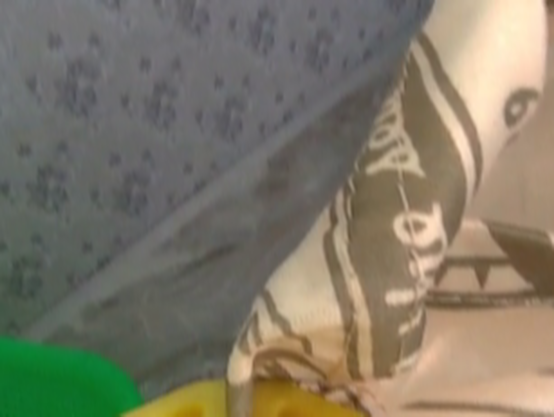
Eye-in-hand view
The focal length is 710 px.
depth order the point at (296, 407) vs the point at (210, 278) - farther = the point at (210, 278)
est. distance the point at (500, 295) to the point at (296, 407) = 3.0 centimetres
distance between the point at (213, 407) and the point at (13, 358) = 42.4 centimetres
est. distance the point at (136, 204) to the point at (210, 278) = 9.8 centimetres
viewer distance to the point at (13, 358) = 46.5 centimetres
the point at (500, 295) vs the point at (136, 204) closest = the point at (500, 295)
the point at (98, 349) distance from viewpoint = 57.1 centimetres
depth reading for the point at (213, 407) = 8.4 centimetres
